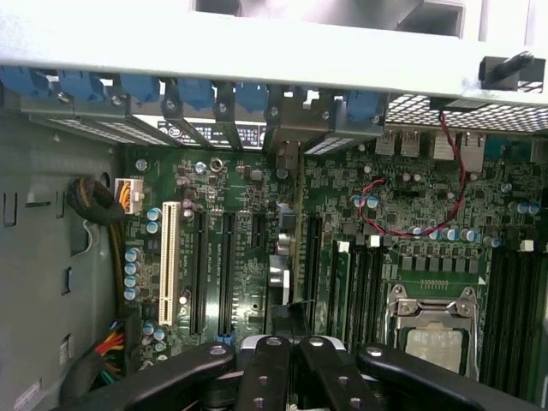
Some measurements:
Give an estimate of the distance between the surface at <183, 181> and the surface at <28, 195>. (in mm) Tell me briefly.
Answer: The distance of the surface at <183, 181> from the surface at <28, 195> is about 97 mm.
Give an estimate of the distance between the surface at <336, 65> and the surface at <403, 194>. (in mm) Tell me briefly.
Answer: The distance of the surface at <336, 65> from the surface at <403, 194> is about 170 mm.
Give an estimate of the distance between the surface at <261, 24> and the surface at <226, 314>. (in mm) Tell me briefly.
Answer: The distance of the surface at <261, 24> from the surface at <226, 314> is about 205 mm.
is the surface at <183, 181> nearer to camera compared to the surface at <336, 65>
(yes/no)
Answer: No.
